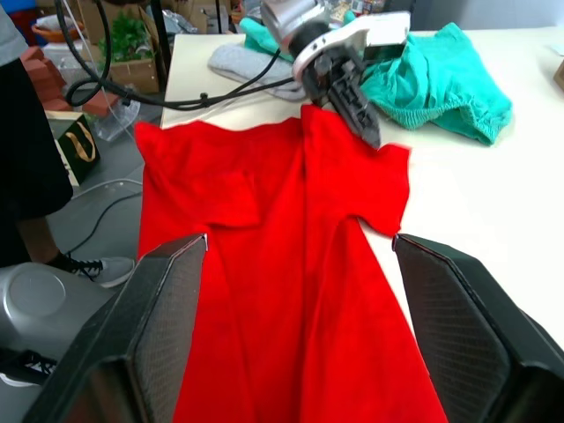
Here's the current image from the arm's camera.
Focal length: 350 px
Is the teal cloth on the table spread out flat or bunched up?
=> Bunched up
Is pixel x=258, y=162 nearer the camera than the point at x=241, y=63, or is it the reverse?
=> pixel x=258, y=162
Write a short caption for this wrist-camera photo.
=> Robot arms handling laundry at a white table
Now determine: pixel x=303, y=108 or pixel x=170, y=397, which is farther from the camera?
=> pixel x=303, y=108
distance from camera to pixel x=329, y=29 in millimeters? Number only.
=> 338
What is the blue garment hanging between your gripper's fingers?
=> The garment there is red, not blue.
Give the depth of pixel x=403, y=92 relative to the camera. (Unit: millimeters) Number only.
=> 417
